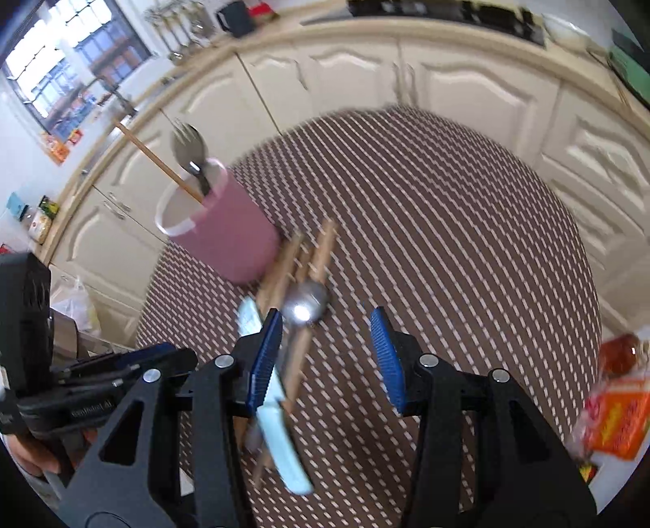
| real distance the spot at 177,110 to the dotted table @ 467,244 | 1151 mm |
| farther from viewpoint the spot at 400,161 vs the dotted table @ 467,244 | The spot at 400,161 |
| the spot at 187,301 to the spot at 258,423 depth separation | 90 mm |
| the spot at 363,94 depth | 671 mm |
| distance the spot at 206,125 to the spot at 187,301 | 1016 mm |
